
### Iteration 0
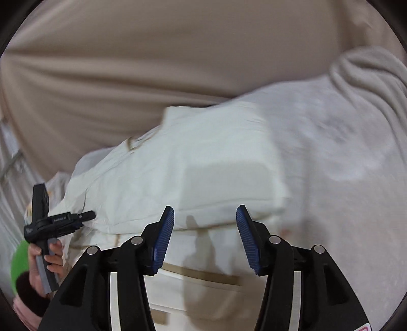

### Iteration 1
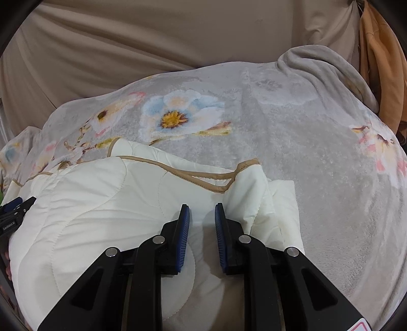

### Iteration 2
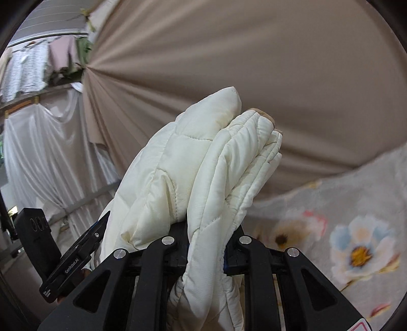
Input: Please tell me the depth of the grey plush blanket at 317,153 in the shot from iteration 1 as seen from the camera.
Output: It's about 17.6 cm away.
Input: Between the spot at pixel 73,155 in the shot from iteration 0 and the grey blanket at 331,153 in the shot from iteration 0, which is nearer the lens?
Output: Going with the grey blanket at 331,153 in the shot from iteration 0.
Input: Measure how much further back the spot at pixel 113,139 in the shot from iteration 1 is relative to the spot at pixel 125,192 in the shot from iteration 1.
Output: Looks like 11.2 cm.
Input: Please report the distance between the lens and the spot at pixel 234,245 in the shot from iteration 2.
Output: Its depth is about 7.8 cm.
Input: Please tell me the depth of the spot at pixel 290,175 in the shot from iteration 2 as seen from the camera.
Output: It's about 42.2 cm away.
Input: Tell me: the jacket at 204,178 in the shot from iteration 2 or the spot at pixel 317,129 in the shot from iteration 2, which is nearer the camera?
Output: The jacket at 204,178 in the shot from iteration 2.
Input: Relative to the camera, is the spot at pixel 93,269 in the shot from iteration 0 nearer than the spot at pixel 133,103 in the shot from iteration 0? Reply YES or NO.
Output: YES.
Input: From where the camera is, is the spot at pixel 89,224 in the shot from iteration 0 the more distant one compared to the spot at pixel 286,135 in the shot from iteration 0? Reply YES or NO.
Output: YES.
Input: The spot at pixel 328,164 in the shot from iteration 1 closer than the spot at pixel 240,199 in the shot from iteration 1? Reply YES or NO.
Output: NO.
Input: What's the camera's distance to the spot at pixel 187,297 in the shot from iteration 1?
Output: Roughly 9.0 cm from the viewpoint.
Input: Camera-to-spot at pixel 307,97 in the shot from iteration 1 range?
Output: 26.4 cm or so.
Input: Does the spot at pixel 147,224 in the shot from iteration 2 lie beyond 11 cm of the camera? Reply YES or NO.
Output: NO.
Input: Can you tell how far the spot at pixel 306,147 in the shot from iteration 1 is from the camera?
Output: 18.4 cm.
